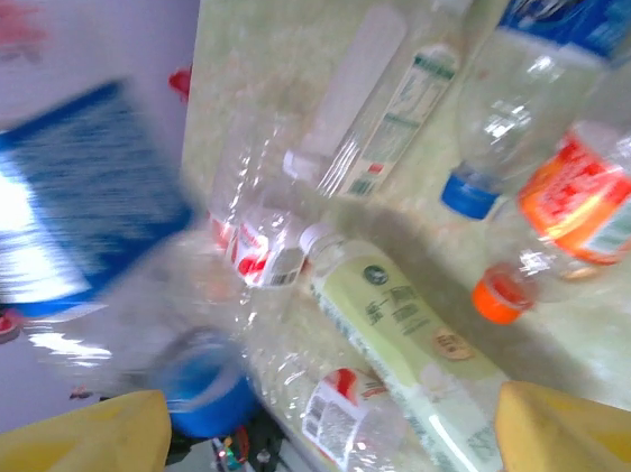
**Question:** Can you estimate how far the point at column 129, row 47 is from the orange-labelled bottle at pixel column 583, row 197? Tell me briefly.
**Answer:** roughly 63.9 cm

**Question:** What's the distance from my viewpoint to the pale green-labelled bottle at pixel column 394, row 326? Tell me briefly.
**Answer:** Approximately 27.1 cm.

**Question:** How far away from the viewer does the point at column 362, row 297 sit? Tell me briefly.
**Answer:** It's about 28.8 cm away.

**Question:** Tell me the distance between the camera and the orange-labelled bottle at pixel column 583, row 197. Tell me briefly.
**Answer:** It's 18.2 cm away.

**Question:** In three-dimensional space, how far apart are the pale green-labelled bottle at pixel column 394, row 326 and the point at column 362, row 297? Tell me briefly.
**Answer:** Looks like 3.0 cm.

